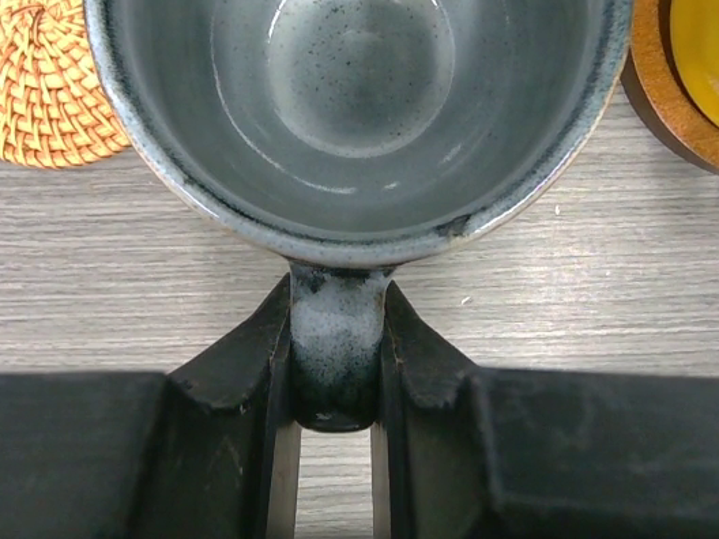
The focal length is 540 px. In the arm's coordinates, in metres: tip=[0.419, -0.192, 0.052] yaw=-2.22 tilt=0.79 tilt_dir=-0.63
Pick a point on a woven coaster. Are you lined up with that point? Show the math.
Woven coaster: at (0, 25)
Spot straight below the gripper: (332, 286)
Error right in the picture ≈ -0.106 m
Error up in the picture ≈ 0.078 m
Picture right, in the arm's axes = (cos(yaw), sin(yaw)) = (cos(-2.22), sin(-2.22)) = (-0.605, -0.797)
Picture up, in the arm's axes = (-sin(yaw), cos(yaw)) = (0.797, -0.605)
Move = error right × picture right + error up × picture up = -0.106 × (-0.605, -0.797) + 0.078 × (0.797, -0.605) = (0.126, 0.037) m
Goal = tip + move = (0.419, -0.192) + (0.126, 0.037) = (0.545, -0.155) m
Distance to move = √(0.126² + 0.037²) = 0.131 m
Lined up (within 0.02 m)? 0.131 ≥ 0.02, so no
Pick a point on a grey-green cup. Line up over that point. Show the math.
Grey-green cup: at (361, 60)
Spot straight below the gripper: (332, 286)
Error right in the picture ≈ 0.007 m
Error up in the picture ≈ 0.058 m
Picture right, in the arm's axes = (cos(yaw), sin(yaw)) = (cos(-2.22), sin(-2.22)) = (-0.605, -0.797)
Picture up, in the arm's axes = (-sin(yaw), cos(yaw)) = (0.797, -0.605)
Move = error right × picture right + error up × picture up = 0.007 × (-0.605, -0.797) + 0.058 × (0.797, -0.605) = (0.042, -0.041) m
Goal = tip + move = (0.419, -0.192) + (0.042, -0.041) = (0.461, -0.233) m
Distance to move = √(0.042² + (-0.041)²) = 0.059 m
Lined up already (within 0.02 m)? 0.059 ≥ 0.02, so no
